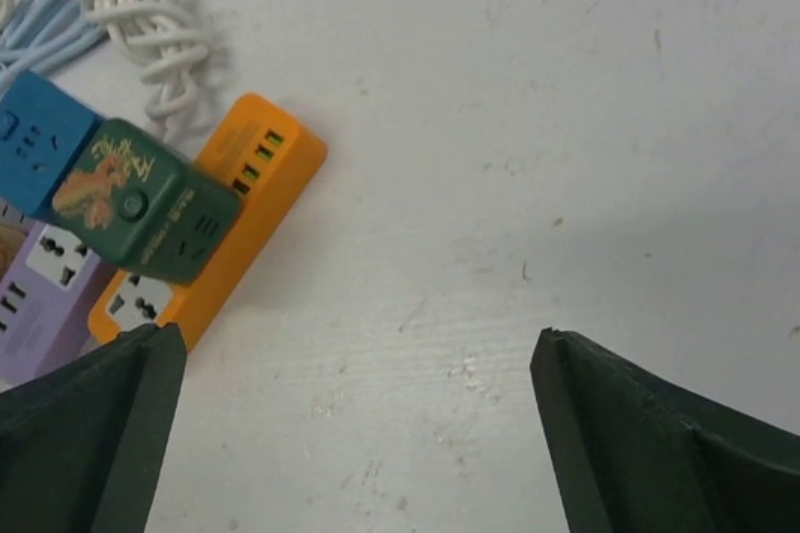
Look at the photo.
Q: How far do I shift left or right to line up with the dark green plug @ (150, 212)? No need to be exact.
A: 92 mm to the left
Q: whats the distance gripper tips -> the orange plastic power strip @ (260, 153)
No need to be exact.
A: Around 212 mm
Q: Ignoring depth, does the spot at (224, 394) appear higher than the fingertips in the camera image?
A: No
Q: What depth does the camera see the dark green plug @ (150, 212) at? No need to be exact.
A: Around 283 mm
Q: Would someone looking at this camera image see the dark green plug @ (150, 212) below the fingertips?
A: No
